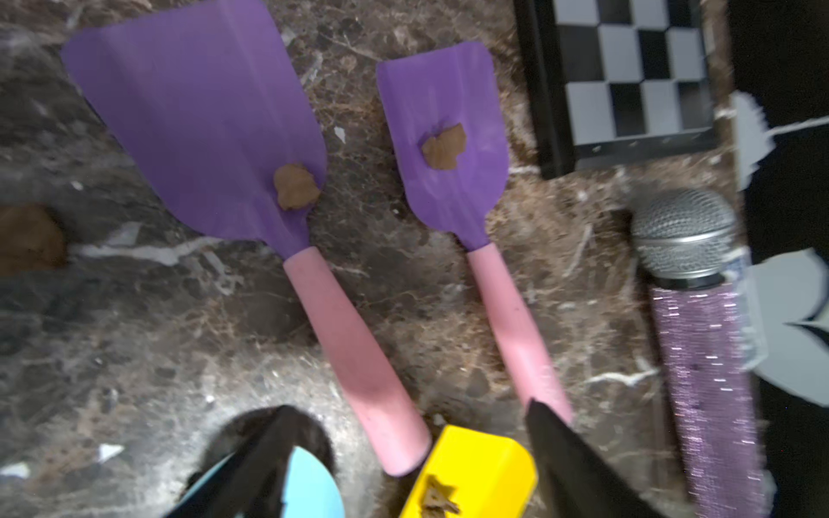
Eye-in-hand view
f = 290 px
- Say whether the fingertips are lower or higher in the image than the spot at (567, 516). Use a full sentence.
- In the image, the fingertips appear higher than the spot at (567, 516).
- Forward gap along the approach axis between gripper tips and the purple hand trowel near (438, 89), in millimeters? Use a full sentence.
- Looking down the gripper's axis, the fingertips are behind the purple hand trowel near (438, 89) by 114 millimeters.
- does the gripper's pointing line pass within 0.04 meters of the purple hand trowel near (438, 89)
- no
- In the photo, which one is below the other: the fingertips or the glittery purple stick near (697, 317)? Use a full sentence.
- In the photo, the fingertips are below the glittery purple stick near (697, 317).
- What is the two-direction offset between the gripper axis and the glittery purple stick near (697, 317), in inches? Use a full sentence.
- Aligning the claw with the glittery purple stick near (697, 317) in the tool frame takes 7.5 inches right and 1.3 inches down.
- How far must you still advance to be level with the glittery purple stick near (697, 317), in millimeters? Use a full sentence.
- To be level with the glittery purple stick near (697, 317), the gripper must still advance 89 millimeters.
